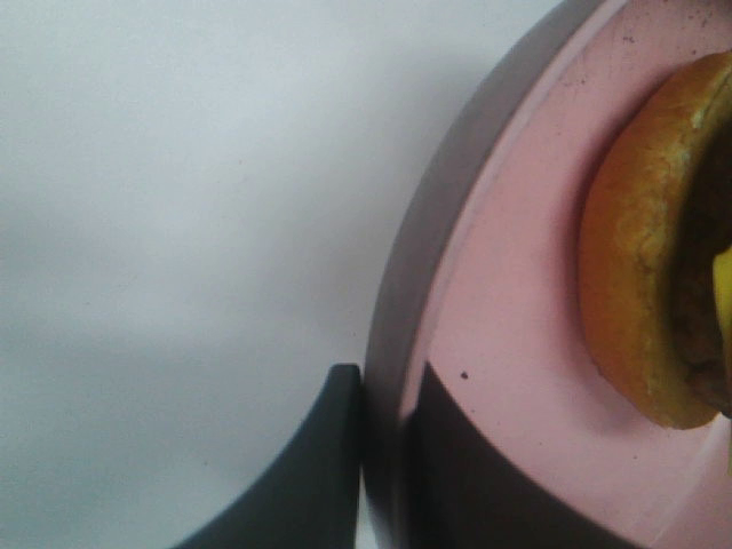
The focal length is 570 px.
**Which is nearer to us in this shot, the surface at column 62, row 316 or the surface at column 337, row 334?
1: the surface at column 62, row 316
2: the surface at column 337, row 334**
1

**please estimate depth for the surface at column 318, row 366
1: 0.103 m
2: 0.154 m
3: 0.347 m
4: 0.231 m**
4

**The surface at column 714, row 448 is how far from the camera?
1: 0.034 m
2: 0.059 m
3: 0.173 m
4: 0.101 m**
3

**Can you tell me which is farther away, the surface at column 295, row 413 or the surface at column 55, row 291?
1: the surface at column 55, row 291
2: the surface at column 295, row 413**
2

**For this image, determine the depth of the surface at column 657, row 310.
1: 0.247 m
2: 0.129 m**
2

